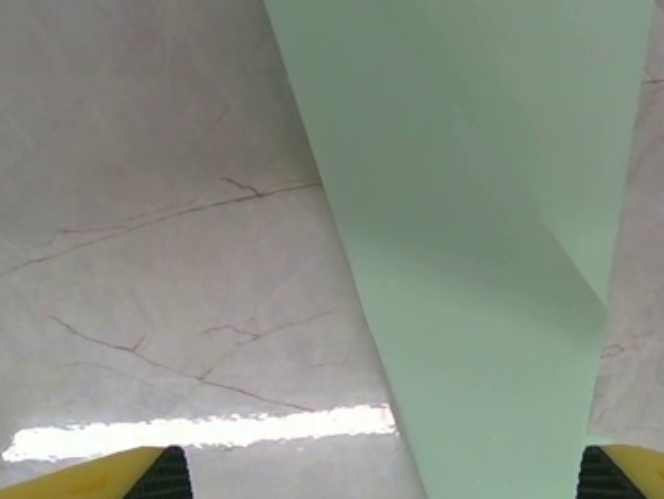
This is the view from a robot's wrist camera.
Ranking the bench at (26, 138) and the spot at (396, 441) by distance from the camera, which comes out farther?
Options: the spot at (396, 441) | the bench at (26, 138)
the spot at (396, 441)
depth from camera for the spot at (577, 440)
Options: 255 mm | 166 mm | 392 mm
166 mm
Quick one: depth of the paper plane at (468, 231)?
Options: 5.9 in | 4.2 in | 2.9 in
5.9 in
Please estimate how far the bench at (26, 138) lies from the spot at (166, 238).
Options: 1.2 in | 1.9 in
1.2 in
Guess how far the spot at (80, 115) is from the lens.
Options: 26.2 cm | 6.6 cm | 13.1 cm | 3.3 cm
13.1 cm
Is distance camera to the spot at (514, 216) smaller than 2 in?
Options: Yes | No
No
